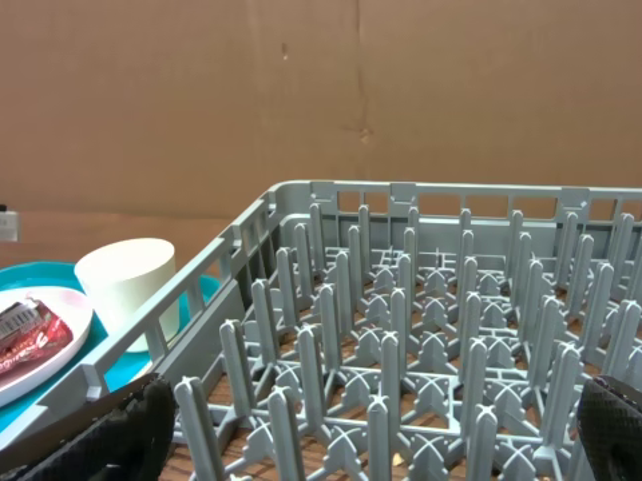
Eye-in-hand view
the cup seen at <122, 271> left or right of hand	left
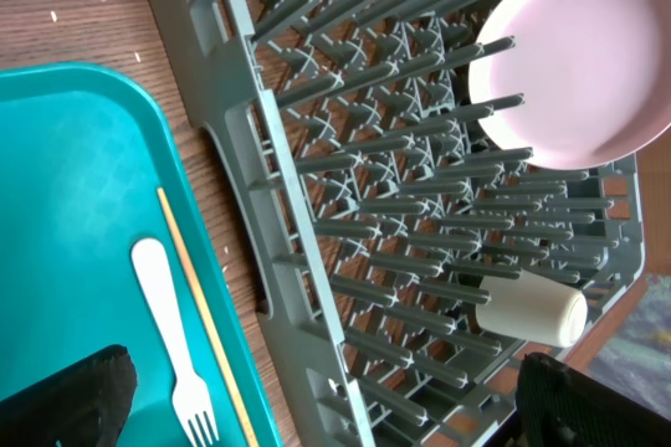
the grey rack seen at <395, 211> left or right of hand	right
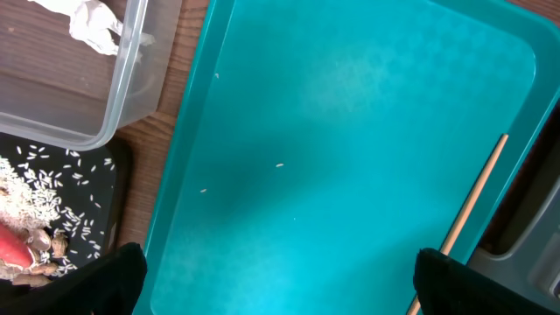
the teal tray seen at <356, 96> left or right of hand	right
